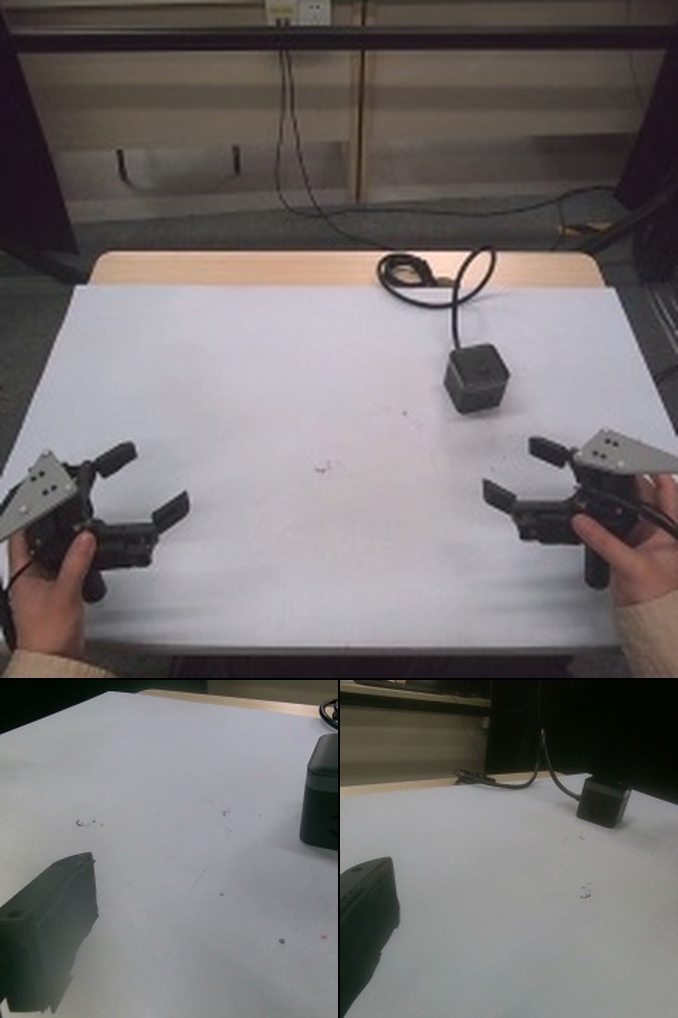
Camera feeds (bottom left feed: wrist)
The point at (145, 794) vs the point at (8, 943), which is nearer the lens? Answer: point at (8, 943)
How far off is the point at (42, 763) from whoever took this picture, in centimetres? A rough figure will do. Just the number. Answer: 41
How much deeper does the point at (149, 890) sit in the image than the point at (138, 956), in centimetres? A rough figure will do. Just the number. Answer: 4
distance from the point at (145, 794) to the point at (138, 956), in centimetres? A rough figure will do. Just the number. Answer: 17
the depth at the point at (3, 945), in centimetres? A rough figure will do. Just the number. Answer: 7
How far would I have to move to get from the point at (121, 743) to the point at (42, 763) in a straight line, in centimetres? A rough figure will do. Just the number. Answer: 10
